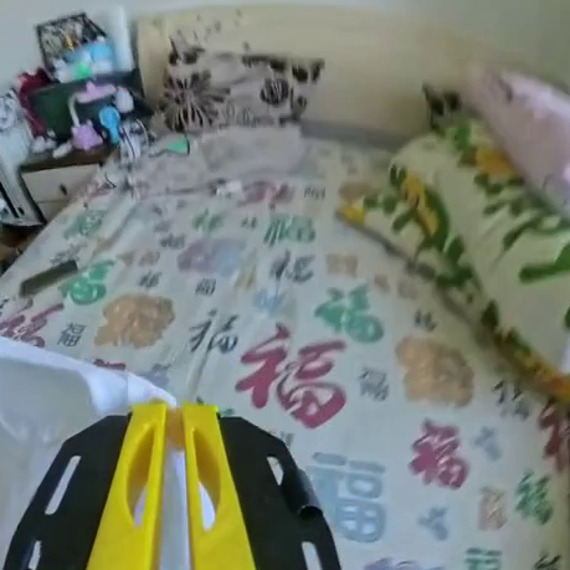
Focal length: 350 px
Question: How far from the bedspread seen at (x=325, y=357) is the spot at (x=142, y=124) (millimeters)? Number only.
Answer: 1367

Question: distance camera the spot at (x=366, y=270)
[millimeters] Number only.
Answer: 896

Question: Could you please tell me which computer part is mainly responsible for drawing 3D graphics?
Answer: The graphics card (GPU)

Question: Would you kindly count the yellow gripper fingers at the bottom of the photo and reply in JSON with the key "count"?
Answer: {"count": 2}

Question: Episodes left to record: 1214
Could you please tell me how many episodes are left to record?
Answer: 1214 episodes

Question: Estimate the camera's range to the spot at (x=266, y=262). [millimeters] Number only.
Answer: 885

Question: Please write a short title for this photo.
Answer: A gripper reaching over a bed with a character-print sheet.

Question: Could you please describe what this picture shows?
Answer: A bed covered with a pale sheet printed with colourful Chinese characters, with pillows and a folded floral quilt on it, a cluttered bedside table at the left, and a yellow and black gripper in the foreground.

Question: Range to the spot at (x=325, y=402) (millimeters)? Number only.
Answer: 600

